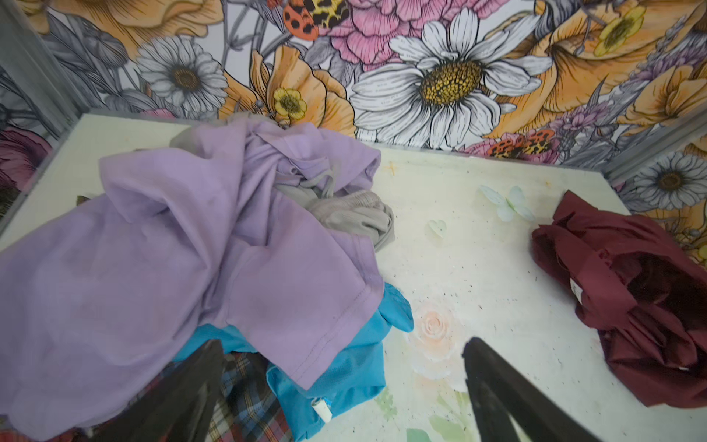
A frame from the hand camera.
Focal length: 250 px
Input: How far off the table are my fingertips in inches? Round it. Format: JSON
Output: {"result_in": 9}
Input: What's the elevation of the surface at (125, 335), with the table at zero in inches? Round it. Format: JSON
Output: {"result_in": 4}
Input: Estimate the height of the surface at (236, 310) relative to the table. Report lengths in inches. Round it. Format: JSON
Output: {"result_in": 4}
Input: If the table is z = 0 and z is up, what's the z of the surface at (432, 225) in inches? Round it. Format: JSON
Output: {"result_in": 0}
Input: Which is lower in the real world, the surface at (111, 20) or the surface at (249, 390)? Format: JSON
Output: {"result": "surface at (249, 390)"}
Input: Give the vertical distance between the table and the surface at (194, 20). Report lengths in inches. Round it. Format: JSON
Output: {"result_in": 6}
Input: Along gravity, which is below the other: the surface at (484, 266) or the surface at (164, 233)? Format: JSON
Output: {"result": "surface at (484, 266)"}
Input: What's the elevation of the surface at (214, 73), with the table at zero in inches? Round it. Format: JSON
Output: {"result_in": 3}
